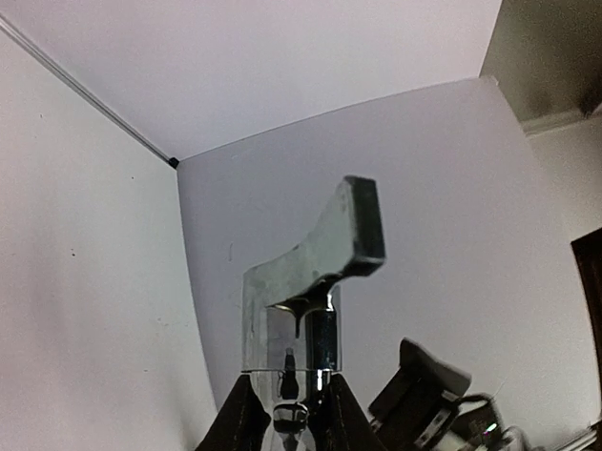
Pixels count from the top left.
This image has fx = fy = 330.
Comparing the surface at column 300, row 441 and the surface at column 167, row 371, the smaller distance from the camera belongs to the surface at column 300, row 441.
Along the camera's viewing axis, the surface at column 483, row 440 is 9.2 inches out.
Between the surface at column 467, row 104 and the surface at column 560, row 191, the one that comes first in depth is the surface at column 467, row 104.
